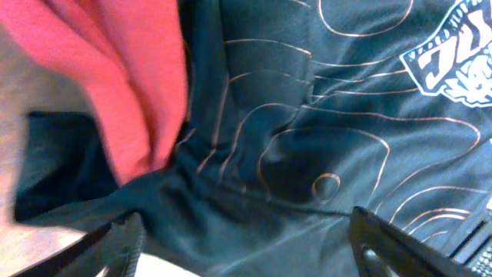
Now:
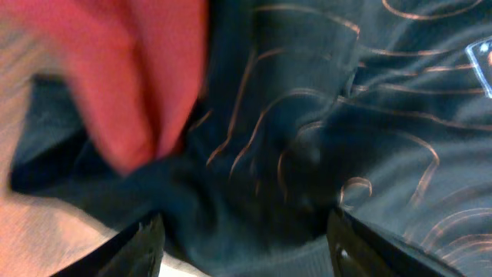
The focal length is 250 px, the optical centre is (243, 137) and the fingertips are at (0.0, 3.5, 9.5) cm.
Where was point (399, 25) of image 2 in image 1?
[344, 42]
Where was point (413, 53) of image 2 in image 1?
[358, 64]
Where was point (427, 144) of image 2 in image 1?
[379, 138]
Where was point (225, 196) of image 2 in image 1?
[214, 199]
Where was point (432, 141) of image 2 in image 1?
[383, 135]
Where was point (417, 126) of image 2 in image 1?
[369, 123]
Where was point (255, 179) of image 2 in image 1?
[240, 181]
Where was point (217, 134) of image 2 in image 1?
[203, 146]
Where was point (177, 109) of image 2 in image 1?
[170, 125]
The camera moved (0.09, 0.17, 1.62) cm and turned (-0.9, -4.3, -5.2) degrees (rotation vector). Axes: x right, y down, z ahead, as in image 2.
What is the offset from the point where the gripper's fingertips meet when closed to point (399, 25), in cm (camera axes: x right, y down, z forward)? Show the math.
In image 1: (344, 42)
Lens distortion: small
With the camera's turn undone = (344, 42) rotated by (0.9, 4.3, 5.2) degrees = (376, 45)
Disparity in x = 376 - 399 = -23 px
Pixels from centre = 376 - 243 = 133 px
Depth = (focal length * move right - pixels from centre * move ahead) / disparity = (250 * 0.09 - 133 * 1.62) / (-23) = (22.5 - 215.46) / (-23) = -192.96 / (-23) = 8.4 cm
Right of the camera = (x - centre x) * depth / focal length = (399 - 243) * 8.4 / 250 = 5.2 cm
Down from the camera = (y - centre y) * depth / focal length = (25 - 137) * 8.4 / 250 = -3.8 cm
Offset = (right, down, depth) - fingertips = (5.2, -3.8, 8.4) - (0.0, 3.5, 9.5) = (5.2, -7.3, -1.1) cm
Would the fingertips close on that exact spot? no
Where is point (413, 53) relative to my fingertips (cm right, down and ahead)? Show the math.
In image 1: (358, 64)
Lens distortion: small
With the camera's turn undone = (358, 64) rotated by (0.9, 4.3, 5.2) degrees = (389, 69)
Disparity in x = 389 - 413 = -24 px
Pixels from centre = 389 - 243 = 146 px
Depth = (focal length * move right - pixels from centre * move ahead) / disparity = (250 * 0.09 - 146 * 1.62) / (-24) = (22.5 - 236.52) / (-24) = -214.02 / (-24) = 8.9 cm
Right of the camera = (x - centre x) * depth / focal length = (413 - 243) * 8.9 / 250 = 6.1 cm
Down from the camera = (y - centre y) * depth / focal length = (53 - 137) * 8.9 / 250 = -3.0 cm
Offset = (right, down, depth) - fingertips = (6.1, -3.0, 8.9) - (0.0, 3.5, 9.5) = (6.1, -6.5, -0.6) cm
Would the fingertips close on that exact spot? no
